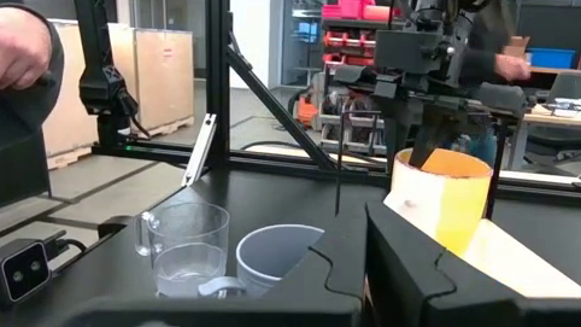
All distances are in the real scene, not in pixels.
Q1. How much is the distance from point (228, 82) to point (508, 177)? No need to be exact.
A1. ~0.6 m

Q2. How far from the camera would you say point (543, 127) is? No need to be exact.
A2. ~2.8 m

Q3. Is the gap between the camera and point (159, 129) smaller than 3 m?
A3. No

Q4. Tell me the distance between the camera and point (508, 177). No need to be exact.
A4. ~0.7 m

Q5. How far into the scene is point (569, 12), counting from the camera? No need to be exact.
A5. ~3.6 m

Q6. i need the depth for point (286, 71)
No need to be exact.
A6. ~4.8 m

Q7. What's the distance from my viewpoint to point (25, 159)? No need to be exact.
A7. ~2.5 m

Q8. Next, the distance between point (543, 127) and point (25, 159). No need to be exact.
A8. ~3.6 m

